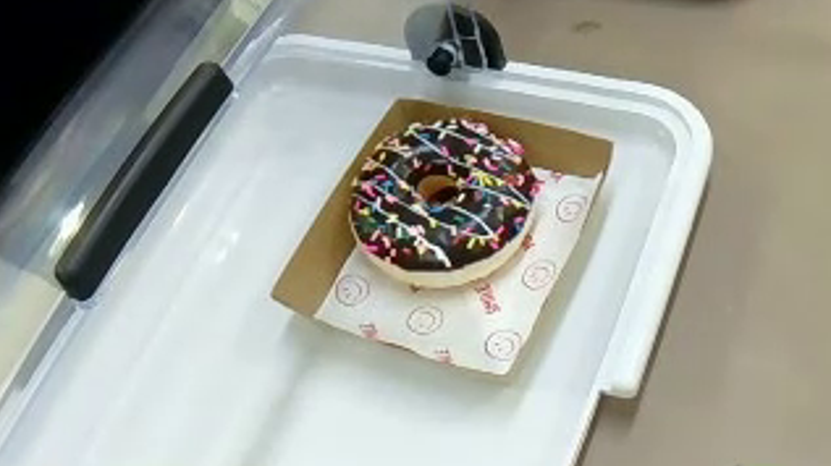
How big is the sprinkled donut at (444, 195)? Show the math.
True size ~ 8.8 cm
Opposite edges: (366, 165), (516, 240)
Apparent size = sqrt((516 - 366)**2 + (240 - 165)**2) = 168 px
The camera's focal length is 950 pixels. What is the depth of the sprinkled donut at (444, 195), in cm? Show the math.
Depth = focal length * true size / apparent size = 950 * 8.8 / 168 = 49.8 cm
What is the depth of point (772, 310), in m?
0.44
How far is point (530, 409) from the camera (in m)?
0.42
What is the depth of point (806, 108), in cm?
51.0
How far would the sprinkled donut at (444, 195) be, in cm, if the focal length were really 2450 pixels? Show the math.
Depth = focal length * true size / apparent size = 2450 * 8.8 / 168 = 128.3 cm
